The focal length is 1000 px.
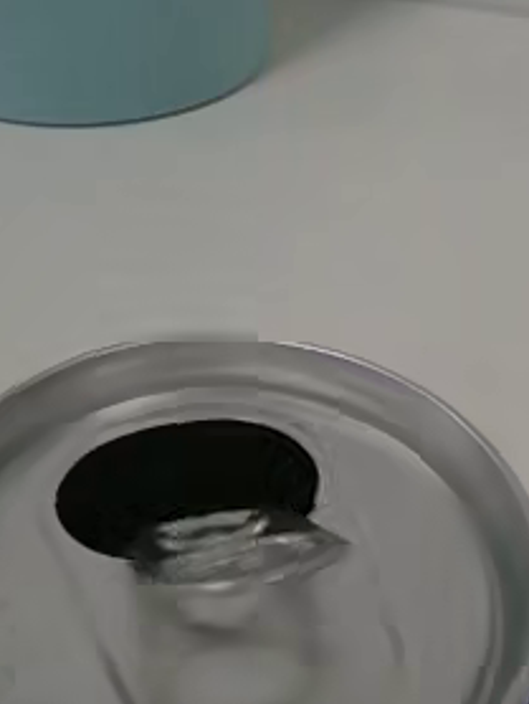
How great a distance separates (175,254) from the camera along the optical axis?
29.6cm

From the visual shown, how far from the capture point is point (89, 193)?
1.060 ft

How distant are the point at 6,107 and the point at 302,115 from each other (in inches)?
4.28

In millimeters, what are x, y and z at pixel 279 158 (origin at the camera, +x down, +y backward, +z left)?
(-67, -345, -5)

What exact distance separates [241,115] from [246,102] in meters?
0.013

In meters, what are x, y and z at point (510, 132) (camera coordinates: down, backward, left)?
(-0.079, -0.366, -0.089)

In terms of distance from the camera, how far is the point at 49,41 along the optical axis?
34.0 centimetres

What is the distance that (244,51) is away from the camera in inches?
15.07

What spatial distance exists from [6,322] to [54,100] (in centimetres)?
11.8

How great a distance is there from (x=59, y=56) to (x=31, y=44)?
1.0 cm

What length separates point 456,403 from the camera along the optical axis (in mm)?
247

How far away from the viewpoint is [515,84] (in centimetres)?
39.9

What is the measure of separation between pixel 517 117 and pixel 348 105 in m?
0.063

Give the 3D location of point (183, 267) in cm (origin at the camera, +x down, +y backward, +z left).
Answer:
(-2.5, -29.1, 2.4)

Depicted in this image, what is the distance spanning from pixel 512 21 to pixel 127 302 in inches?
10.62

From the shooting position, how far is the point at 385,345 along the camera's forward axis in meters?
0.265

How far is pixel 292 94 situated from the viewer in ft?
1.265

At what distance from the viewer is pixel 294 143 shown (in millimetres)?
354
